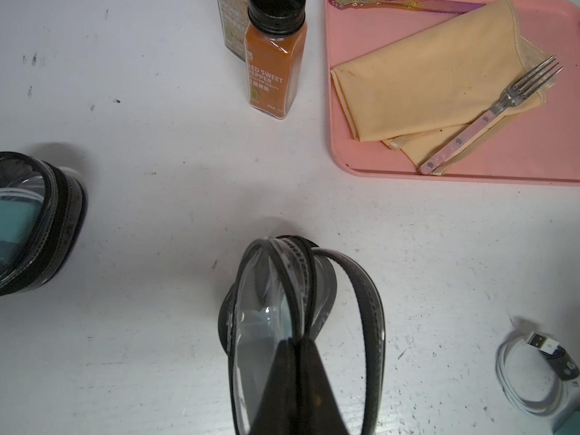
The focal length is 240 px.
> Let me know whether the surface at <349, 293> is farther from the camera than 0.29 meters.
No.
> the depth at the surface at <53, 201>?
0.198 meters.
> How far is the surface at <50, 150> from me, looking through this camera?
0.240 meters.
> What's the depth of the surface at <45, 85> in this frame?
0.255 meters.
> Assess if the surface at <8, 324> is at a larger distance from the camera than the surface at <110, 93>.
No.
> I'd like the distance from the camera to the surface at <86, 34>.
0.273 meters.
